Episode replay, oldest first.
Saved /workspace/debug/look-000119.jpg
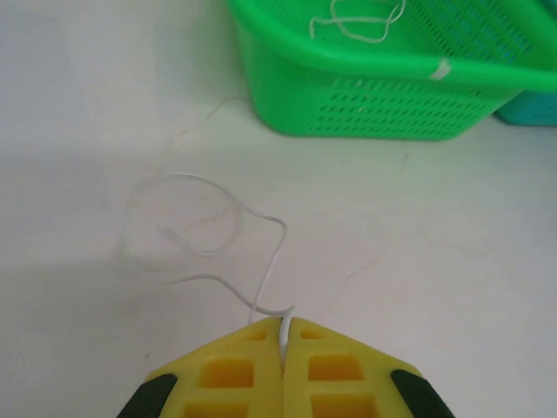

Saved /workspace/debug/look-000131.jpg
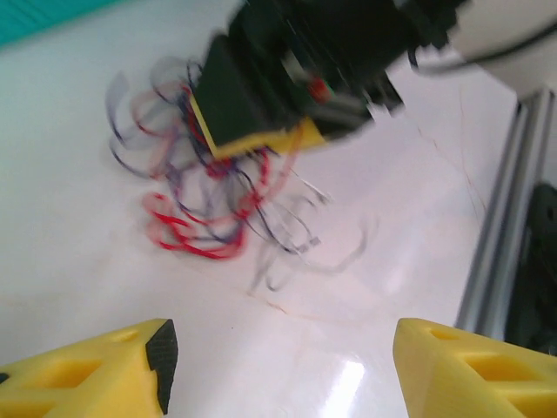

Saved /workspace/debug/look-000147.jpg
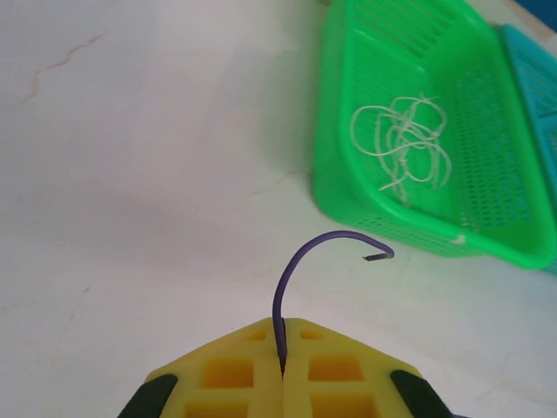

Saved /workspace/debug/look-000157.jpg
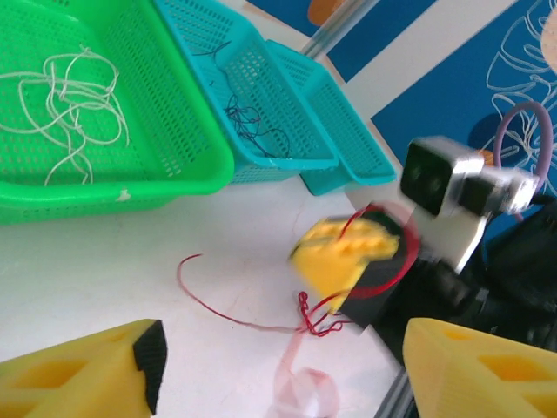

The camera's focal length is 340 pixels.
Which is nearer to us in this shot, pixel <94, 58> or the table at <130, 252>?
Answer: table at <130, 252>
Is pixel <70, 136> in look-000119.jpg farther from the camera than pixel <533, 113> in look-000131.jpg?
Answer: No.
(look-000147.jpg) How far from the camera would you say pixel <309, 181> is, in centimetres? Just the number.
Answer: 34.3
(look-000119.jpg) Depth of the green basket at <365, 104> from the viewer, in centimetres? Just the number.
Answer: 22.9
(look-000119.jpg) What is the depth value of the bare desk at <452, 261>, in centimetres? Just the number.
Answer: 24.1
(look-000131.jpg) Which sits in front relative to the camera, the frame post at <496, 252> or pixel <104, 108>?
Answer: pixel <104, 108>
